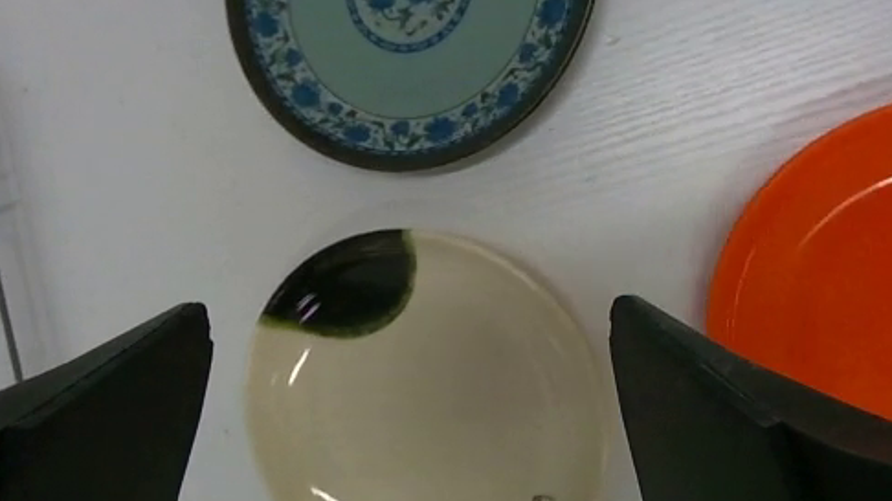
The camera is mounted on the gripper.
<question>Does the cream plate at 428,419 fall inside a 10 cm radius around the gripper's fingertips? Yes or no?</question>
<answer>No</answer>
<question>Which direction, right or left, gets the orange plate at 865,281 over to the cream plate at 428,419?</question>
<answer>Left</answer>
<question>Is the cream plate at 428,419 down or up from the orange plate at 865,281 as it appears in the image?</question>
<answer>Down</answer>
